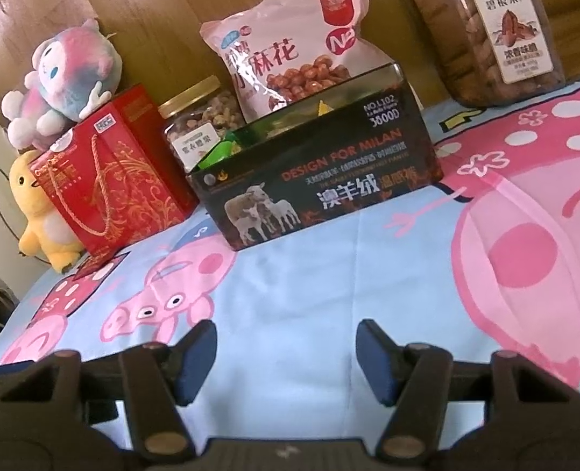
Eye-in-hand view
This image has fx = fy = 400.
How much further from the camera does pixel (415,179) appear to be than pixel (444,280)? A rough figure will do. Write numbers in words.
Nine centimetres

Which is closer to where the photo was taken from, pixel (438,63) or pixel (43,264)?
Pixel (438,63)

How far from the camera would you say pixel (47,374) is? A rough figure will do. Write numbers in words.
Seven centimetres

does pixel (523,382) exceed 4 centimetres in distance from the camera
Yes

